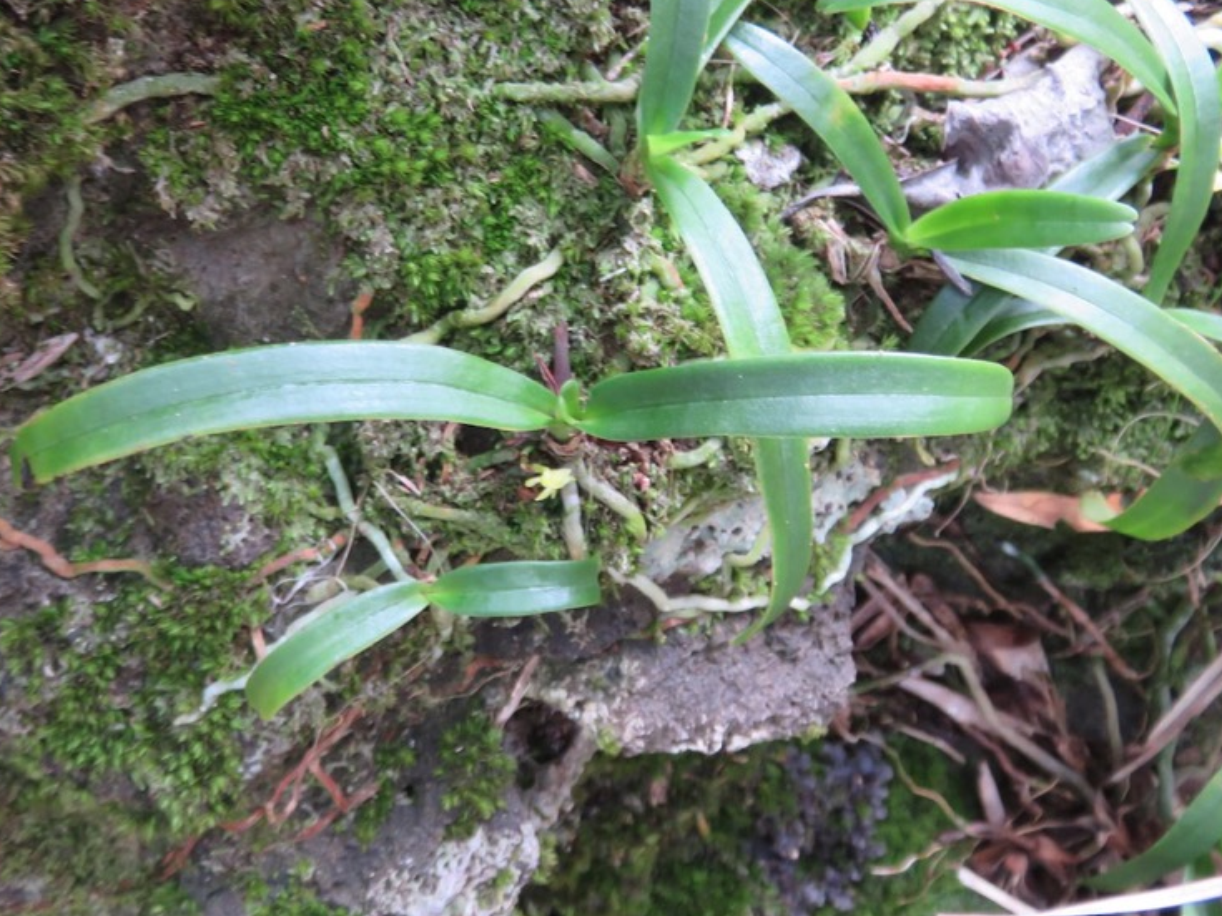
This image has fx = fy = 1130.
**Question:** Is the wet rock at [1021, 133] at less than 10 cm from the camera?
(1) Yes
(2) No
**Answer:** (2) No

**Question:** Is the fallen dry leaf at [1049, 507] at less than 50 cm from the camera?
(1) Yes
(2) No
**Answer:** (1) Yes

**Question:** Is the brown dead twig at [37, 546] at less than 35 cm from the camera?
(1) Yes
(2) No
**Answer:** (1) Yes

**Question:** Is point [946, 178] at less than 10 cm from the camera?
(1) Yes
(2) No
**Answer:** (2) No

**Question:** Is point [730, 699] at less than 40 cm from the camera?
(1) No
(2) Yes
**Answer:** (2) Yes

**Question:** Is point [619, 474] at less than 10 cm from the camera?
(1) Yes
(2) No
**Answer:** (2) No

